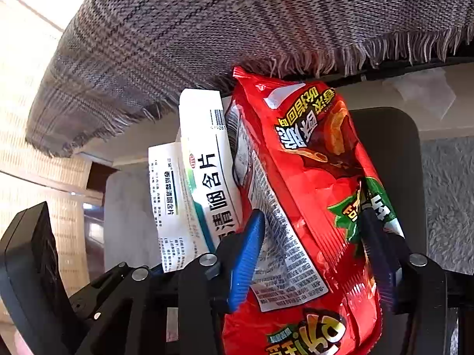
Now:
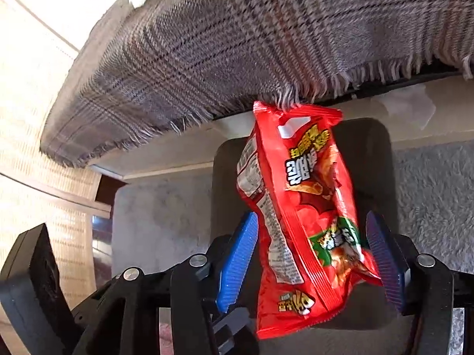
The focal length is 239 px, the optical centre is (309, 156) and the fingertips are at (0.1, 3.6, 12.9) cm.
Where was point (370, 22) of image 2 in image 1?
out of view
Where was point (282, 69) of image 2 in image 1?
[275, 34]
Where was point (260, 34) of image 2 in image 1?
out of view
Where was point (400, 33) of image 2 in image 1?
out of view
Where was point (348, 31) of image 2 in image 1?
out of view
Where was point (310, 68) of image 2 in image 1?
[313, 34]
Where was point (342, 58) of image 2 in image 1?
[360, 23]
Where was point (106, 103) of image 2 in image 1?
[73, 90]
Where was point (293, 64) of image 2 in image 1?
[289, 27]
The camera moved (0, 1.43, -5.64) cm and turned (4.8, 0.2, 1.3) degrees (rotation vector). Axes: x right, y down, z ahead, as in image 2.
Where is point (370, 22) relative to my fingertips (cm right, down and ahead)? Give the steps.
In image 1: out of view, so can't triangulate
Depth by eye ~ 14.5 cm
Right of the camera ~ 4.3 cm
Down from the camera ~ -9.4 cm
From the fingertips = (right, down, depth) - fingertips = (4.3, -9.4, 14.5) - (0.1, 3.6, 12.9) = (4.2, -13.0, 1.6) cm
Between the fingers? no
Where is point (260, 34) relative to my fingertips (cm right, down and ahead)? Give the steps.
In image 1: out of view, so can't triangulate
Depth by eye ~ 15.3 cm
Right of the camera ~ -3.5 cm
Down from the camera ~ -8.7 cm
From the fingertips = (right, down, depth) - fingertips = (-3.5, -8.7, 15.3) - (0.1, 3.6, 12.9) = (-3.6, -12.3, 2.4) cm
Between the fingers? no
